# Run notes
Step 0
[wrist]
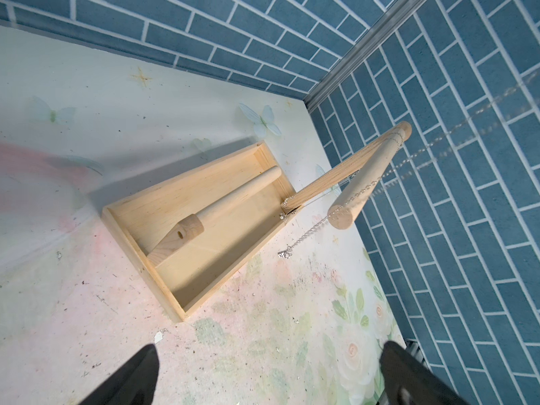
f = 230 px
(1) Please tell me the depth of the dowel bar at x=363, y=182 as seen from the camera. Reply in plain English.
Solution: From the look of it, the dowel bar at x=363, y=182 is 17.4 cm from the camera.
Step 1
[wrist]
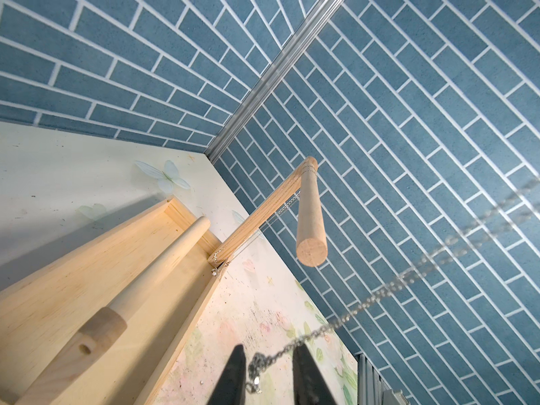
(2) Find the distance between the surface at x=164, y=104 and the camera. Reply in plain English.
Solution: Along the camera's viewing axis, the surface at x=164, y=104 is 48.6 cm out.
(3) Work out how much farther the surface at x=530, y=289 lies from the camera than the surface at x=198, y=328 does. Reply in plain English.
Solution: Relative to the camera, the surface at x=530, y=289 is deeper than the surface at x=198, y=328 by 17.8 cm.
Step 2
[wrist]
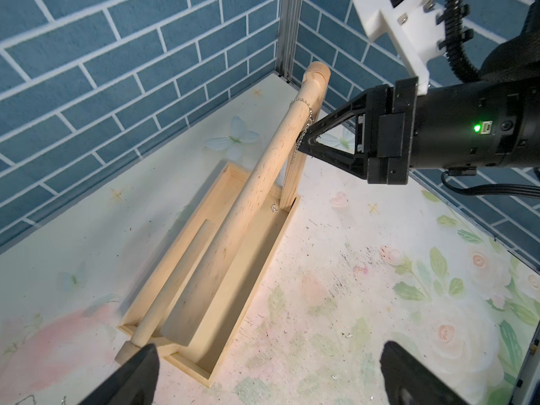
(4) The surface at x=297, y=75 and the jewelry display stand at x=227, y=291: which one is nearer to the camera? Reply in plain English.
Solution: Looking at the surface at x=297, y=75 and the jewelry display stand at x=227, y=291, what sits nearer the lens is the jewelry display stand at x=227, y=291.
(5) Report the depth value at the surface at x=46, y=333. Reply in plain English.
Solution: Seen from the camera, the surface at x=46, y=333 lies at a depth of 32.1 cm.
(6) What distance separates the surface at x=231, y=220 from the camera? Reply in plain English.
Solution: The range from the camera to the surface at x=231, y=220 is 15.5 cm.
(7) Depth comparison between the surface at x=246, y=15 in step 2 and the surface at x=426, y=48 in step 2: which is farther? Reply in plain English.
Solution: As for the surface at x=246, y=15 in step 2 and the surface at x=426, y=48 in step 2, the farther away is the surface at x=246, y=15 in step 2.
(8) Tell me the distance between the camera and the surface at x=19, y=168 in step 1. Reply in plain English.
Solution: The camera sees the surface at x=19, y=168 in step 1 at a depth of 27.8 cm.
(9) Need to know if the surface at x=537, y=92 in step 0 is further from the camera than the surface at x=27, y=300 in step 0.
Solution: Yep
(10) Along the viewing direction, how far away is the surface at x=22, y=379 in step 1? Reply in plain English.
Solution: Seen from the camera, the surface at x=22, y=379 in step 1 lies at a depth of 17.4 cm.
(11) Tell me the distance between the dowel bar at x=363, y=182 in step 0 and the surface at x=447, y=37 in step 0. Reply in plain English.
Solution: The real-world distance between the dowel bar at x=363, y=182 in step 0 and the surface at x=447, y=37 in step 0 is approximately 53.7 cm.
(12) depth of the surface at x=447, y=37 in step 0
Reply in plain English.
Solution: From the lens, the surface at x=447, y=37 in step 0 is about 49.7 cm away.
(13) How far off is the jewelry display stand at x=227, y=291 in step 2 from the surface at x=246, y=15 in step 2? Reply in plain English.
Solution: The distance separating the surface at x=246, y=15 in step 2 and the jewelry display stand at x=227, y=291 in step 2 is roughly 48.8 cm.
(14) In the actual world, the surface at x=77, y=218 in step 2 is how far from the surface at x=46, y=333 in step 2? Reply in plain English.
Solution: Measured in 3D, the distance from the surface at x=77, y=218 in step 2 to the surface at x=46, y=333 in step 2 is 17.1 cm.
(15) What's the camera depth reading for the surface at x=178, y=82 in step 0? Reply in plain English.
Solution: The estimated depth of the surface at x=178, y=82 in step 0 from the camera is 42.4 cm.
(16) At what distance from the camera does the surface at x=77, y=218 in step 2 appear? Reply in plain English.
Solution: The camera sees the surface at x=77, y=218 in step 2 at a depth of 39.7 cm.
